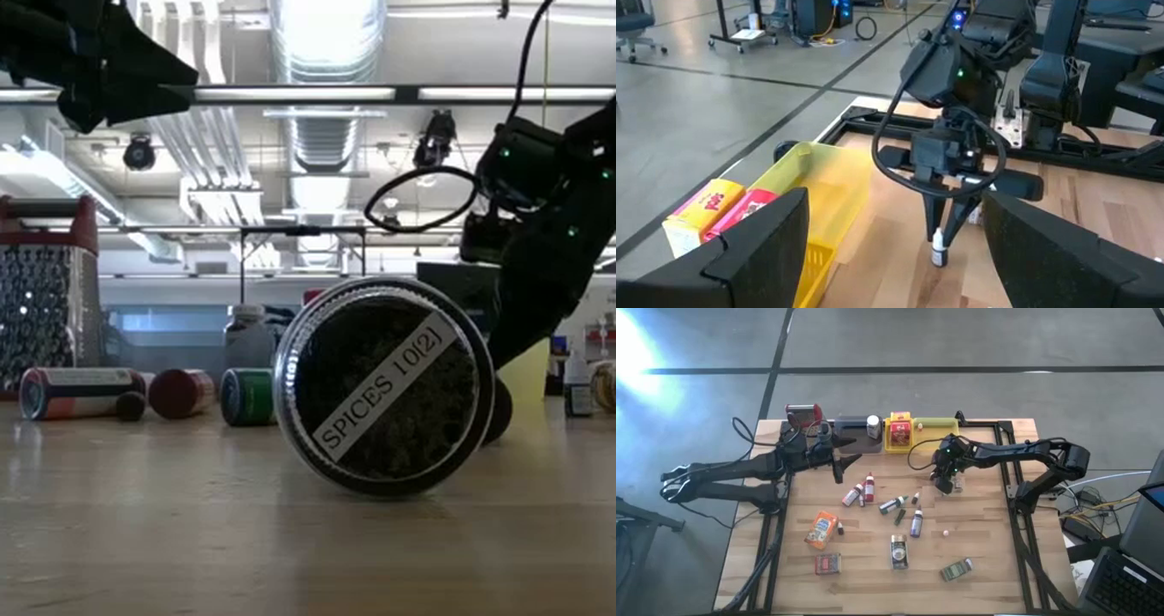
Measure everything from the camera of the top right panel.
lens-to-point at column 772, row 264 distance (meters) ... 0.076
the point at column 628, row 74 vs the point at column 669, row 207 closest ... point at column 669, row 207
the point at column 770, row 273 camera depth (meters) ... 0.074
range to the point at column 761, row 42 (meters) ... 4.296
